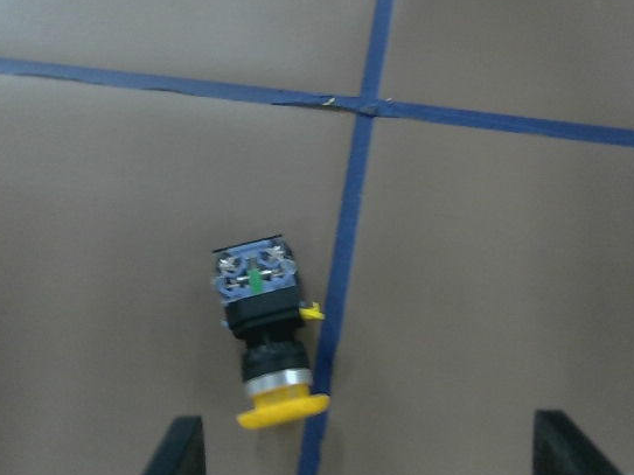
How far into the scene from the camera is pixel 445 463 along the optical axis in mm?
238

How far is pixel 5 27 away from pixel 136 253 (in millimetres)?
161

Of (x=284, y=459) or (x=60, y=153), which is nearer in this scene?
(x=284, y=459)

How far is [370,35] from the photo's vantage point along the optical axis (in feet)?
0.98

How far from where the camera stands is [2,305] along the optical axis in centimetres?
26.4

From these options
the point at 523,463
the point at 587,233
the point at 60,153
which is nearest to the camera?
the point at 523,463

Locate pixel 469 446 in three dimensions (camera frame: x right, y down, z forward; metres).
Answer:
(0.067, 0.092, 0.239)

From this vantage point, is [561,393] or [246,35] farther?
[246,35]

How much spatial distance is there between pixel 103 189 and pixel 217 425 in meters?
0.13

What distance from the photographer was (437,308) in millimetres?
256

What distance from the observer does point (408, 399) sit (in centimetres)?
24.6

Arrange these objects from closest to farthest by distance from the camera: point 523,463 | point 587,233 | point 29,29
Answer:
point 523,463 → point 587,233 → point 29,29

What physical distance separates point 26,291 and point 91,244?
0.04 metres

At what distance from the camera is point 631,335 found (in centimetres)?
25.0

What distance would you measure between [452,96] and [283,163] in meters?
0.10

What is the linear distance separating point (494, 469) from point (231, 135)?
20.3 centimetres

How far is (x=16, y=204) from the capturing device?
0.28 meters

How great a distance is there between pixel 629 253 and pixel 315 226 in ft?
0.50

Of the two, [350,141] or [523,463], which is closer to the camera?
[523,463]

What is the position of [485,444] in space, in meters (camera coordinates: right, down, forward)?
(0.074, 0.091, 0.239)

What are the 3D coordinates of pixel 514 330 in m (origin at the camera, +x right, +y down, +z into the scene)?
(0.092, 0.044, 0.252)

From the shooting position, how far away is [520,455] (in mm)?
237

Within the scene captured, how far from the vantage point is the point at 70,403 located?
0.821ft
